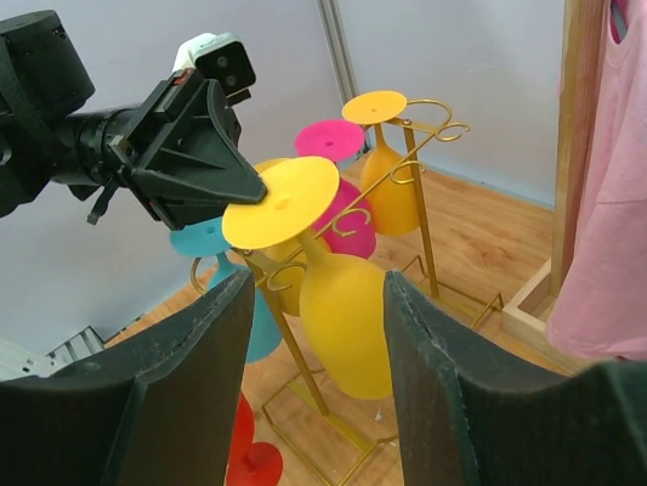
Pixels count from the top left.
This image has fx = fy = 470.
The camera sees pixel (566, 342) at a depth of 45.0 centimeters.
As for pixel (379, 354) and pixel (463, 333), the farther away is pixel (379, 354).
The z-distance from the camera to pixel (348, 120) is 51.9 centimeters.
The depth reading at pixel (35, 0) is 66.9 centimeters.
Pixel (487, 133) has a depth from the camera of 87.2 centimeters.
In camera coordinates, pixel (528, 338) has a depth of 62.4 centimeters.
